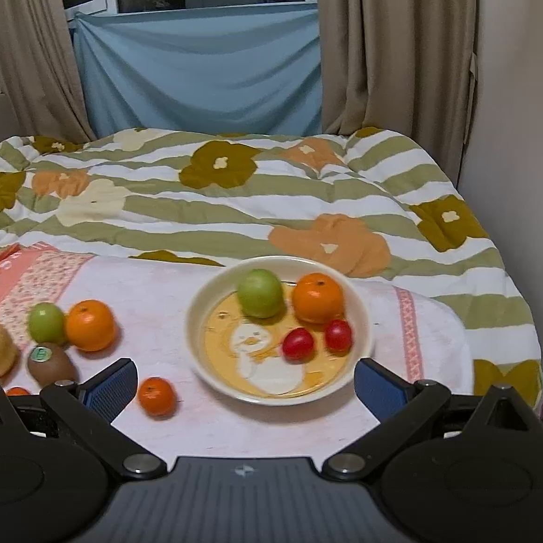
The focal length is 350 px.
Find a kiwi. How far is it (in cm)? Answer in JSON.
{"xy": [49, 364], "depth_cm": 31.6}
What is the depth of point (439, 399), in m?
0.077
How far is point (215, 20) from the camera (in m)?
1.177
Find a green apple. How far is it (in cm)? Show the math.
Pixel: (260, 290)
Edge pixels: (252, 270), (268, 317)
Size in pixels = √((268 − 252)² + (317 − 270)²) = 50 px
Actual size ≈ 5.4 cm
Distance from the camera = focal length × actual size / size in pixels = 350 × 5.4 / 50 = 37.8 cm
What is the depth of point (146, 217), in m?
0.901
